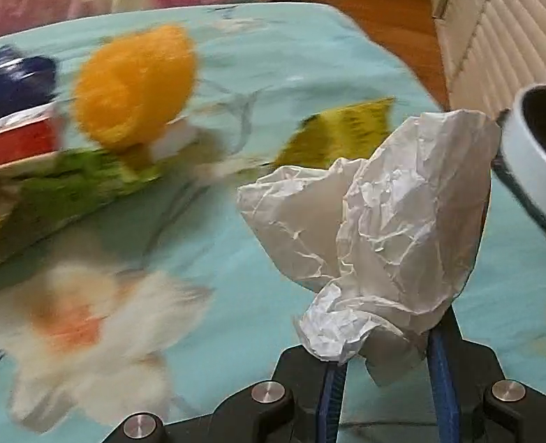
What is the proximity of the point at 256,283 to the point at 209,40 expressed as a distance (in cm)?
24.0

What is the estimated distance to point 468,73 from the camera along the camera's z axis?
3.510 ft

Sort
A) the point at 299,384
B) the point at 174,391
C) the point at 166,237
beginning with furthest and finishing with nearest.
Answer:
1. the point at 166,237
2. the point at 174,391
3. the point at 299,384

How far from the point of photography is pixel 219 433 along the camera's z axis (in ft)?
0.227

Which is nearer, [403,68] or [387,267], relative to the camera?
[387,267]

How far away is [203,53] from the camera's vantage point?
334mm

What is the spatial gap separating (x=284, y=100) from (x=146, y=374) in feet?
0.664

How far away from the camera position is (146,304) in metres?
0.188

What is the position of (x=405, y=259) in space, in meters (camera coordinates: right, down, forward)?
(0.028, 0.008, 0.092)

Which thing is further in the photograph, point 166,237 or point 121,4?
point 121,4

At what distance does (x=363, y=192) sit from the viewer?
101 mm

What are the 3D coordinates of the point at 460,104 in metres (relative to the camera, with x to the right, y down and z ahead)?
(0.506, -0.326, 1.095)

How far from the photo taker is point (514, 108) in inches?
10.40

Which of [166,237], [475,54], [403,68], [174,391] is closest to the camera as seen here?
[174,391]

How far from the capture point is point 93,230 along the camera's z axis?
21.4 centimetres

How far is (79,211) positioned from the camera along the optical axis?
0.690 ft

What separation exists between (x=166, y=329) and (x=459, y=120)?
0.468 ft

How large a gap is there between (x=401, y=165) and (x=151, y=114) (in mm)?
145

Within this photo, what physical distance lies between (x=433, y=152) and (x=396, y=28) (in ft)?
5.447

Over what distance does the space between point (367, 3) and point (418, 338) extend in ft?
6.193

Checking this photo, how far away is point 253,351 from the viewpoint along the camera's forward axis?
17.5 centimetres

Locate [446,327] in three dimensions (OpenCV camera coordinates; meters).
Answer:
(0.039, 0.025, 0.093)

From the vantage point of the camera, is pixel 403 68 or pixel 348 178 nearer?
pixel 348 178
